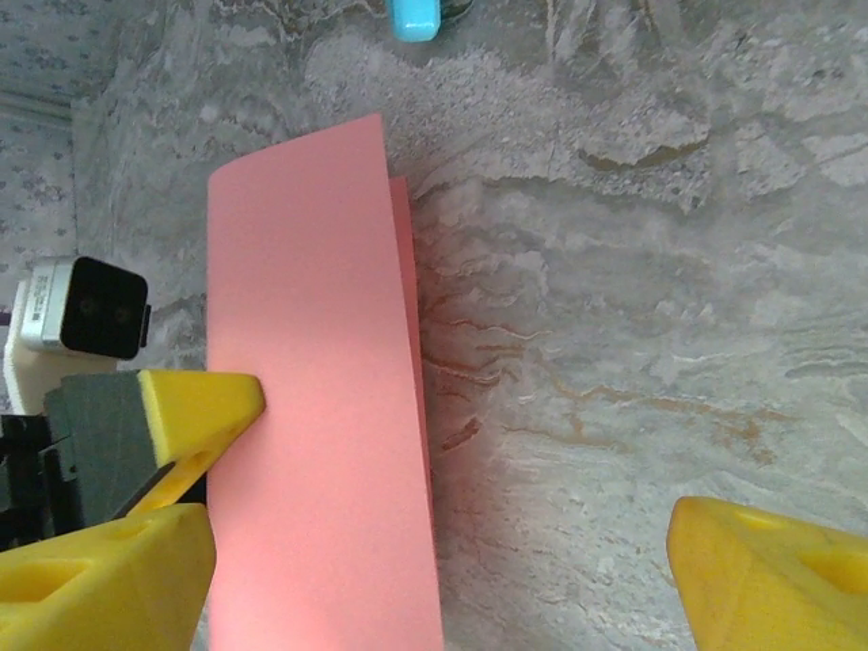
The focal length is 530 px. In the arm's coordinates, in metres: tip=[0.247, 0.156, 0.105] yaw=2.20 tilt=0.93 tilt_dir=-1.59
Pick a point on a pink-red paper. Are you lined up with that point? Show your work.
Pink-red paper: at (320, 494)
Spot straight below the gripper: (664, 456)
Error right in the image: about -0.093 m
Error up in the image: about -0.015 m
Image right, in the arm's axes = (cos(yaw), sin(yaw)) = (cos(2.20), sin(2.20)) = (-0.589, 0.808)
Image up, in the arm's axes = (-sin(yaw), cos(yaw)) = (-0.808, -0.589)
Move = error right * image right + error up * image up = -0.093 * (-0.589, 0.808) + (-0.015) * (-0.808, -0.589) = (0.067, -0.066) m
Goal = tip + move = (0.247, 0.156) + (0.067, -0.066) = (0.314, 0.090) m
Length of the move = sqrt(0.067^2 + (-0.066)^2) = 0.094 m
Lined up (within 0.02 m)? 0.094 >= 0.02, so no
